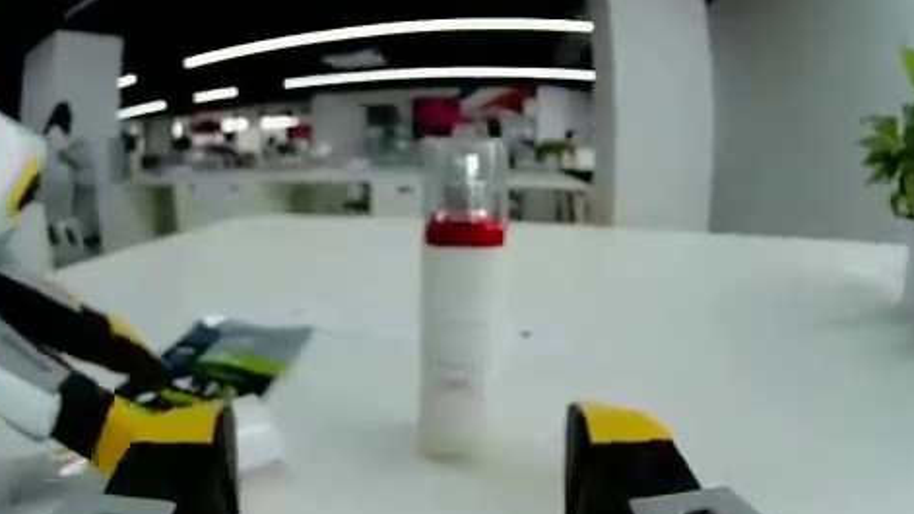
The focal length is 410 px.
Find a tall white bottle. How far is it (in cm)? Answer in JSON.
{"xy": [468, 171], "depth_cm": 17.8}
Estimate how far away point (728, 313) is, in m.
0.359
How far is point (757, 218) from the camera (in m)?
2.224
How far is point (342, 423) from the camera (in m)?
0.239
